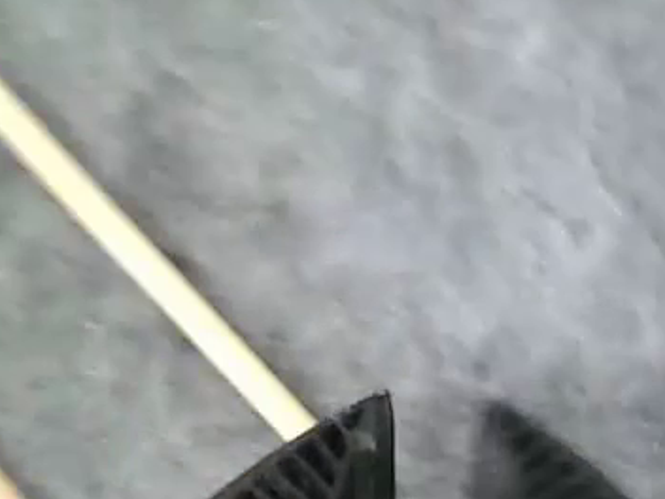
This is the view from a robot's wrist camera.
What depth does the camera see the spot at pixel <272, 482> at, in cm?
=> 11.1 cm
how far the single chopstick at <119, 246> from the spot at pixel <272, 482>
Use cm.
=> 5.7 cm
is the single chopstick at <119, 246> closer than 10 cm to the camera
Reply YES or NO.
=> NO
How much distance separates the camera from the spot at pixel <135, 373>, in cm?
=> 14.9 cm
Is the spot at pixel <36, 19> in excess of 20 cm from the lens? Reply YES or NO.
=> NO
What's the distance between the spot at pixel <216, 265> and the spot at pixel <135, 373>, in cm?
=> 2.3 cm
Find out if the spot at pixel <335, 103> is farther than 20 cm from the camera
Reply YES or NO.
=> NO
Give me the range from the camera to the spot at pixel <170, 384>. Use cm.
=> 14.9 cm
